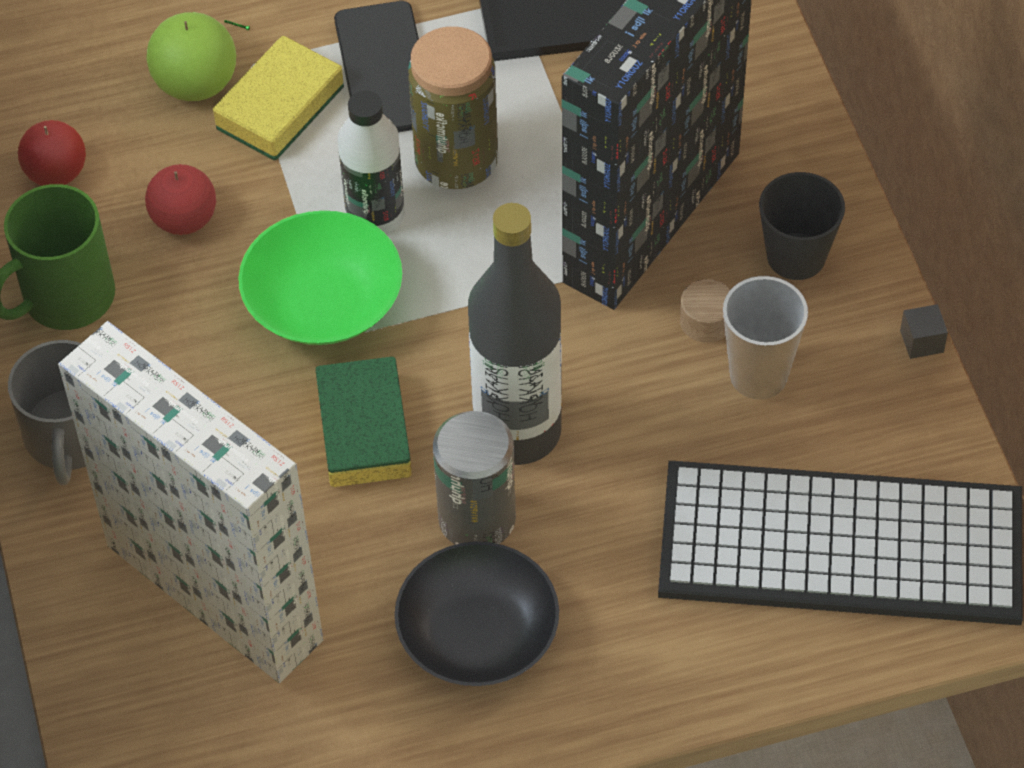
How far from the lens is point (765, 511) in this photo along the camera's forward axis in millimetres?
2346

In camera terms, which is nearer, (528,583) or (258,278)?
(528,583)

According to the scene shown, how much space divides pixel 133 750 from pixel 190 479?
0.280m

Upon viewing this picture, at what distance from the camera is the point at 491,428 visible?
2268 millimetres

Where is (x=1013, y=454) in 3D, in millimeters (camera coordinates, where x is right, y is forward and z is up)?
(499, 2762, -70)

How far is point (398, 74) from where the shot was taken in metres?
2.628

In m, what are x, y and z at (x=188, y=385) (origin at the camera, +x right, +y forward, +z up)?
(-0.246, 2.111, -0.001)

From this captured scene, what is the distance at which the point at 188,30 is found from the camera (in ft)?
8.441

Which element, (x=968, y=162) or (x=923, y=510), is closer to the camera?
(x=923, y=510)

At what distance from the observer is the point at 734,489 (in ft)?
7.738

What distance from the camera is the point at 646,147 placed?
2.349m

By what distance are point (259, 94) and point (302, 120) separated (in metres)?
0.047

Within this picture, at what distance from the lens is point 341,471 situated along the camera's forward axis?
2.362m

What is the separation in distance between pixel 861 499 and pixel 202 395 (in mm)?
592

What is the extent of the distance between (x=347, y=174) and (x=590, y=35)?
318mm

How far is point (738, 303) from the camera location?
2.388 m

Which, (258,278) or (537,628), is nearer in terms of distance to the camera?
(537,628)
